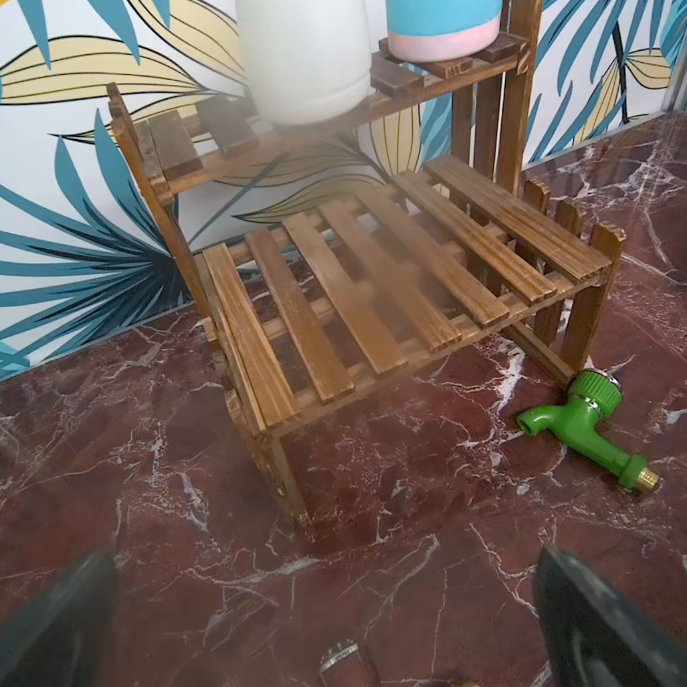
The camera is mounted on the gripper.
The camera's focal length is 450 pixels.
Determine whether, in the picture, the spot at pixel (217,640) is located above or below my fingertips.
below
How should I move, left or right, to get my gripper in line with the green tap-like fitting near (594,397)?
right
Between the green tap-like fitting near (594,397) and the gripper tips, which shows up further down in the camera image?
the gripper tips
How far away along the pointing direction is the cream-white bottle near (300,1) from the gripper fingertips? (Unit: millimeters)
232
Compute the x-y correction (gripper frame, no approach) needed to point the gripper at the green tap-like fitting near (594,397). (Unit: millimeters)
238 to the right, then 150 down
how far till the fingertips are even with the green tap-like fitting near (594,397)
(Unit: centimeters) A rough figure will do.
26
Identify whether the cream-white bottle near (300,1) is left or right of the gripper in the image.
left
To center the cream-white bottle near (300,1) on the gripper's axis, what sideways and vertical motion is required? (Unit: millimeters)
13 to the left, then 121 up
